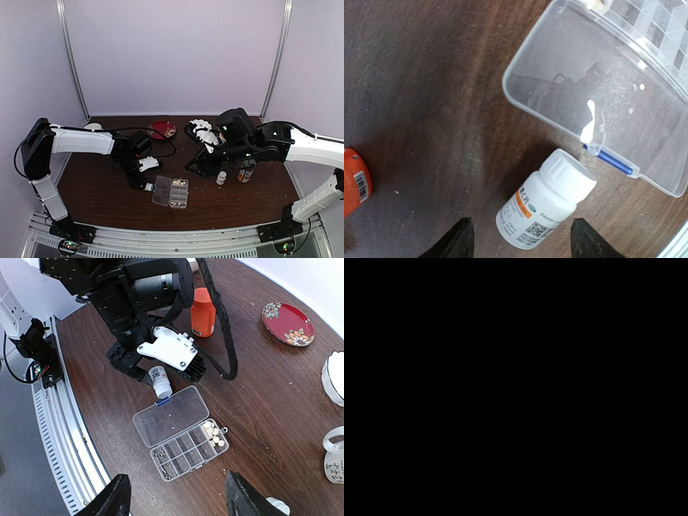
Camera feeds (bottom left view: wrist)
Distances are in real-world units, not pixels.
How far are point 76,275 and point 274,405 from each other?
379 mm

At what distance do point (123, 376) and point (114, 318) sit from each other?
7.79 inches

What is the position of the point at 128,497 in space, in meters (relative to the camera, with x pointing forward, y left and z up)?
(0.089, 0.027, -0.064)

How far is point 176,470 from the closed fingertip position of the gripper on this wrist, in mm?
224

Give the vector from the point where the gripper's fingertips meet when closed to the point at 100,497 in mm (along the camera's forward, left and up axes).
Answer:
(-26, 34, 5)

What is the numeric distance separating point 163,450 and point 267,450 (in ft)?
0.629

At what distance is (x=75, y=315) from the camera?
0.513 meters

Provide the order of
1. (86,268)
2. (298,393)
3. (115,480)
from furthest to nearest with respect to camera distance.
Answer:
(298,393) > (86,268) > (115,480)

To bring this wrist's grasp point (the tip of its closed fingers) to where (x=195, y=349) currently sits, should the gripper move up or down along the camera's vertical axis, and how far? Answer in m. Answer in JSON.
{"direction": "up", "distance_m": 0.103}

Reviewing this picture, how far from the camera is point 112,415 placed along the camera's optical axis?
35.4cm

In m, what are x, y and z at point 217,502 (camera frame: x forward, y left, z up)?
(0.265, -0.075, -0.202)

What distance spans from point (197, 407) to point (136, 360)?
0.155m

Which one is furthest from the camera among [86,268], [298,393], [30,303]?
[30,303]

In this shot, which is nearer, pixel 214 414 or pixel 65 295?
pixel 214 414

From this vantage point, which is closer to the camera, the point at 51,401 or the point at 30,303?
the point at 51,401

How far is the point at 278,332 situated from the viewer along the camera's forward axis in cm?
38.8

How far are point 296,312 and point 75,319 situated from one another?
0.672m

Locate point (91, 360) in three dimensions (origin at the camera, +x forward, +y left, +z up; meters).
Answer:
(0.421, 0.208, 0.061)

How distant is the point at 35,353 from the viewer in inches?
14.55

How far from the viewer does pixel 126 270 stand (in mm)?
149

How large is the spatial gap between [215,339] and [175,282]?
0.271 m

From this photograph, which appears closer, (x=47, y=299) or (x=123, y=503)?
(x=123, y=503)

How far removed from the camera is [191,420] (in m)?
0.334

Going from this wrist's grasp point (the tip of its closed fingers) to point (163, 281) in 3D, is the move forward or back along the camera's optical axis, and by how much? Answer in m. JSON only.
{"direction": "forward", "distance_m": 0.062}

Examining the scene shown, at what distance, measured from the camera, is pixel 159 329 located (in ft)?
0.814

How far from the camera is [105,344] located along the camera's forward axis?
437 millimetres

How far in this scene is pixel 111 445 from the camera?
32.7 centimetres
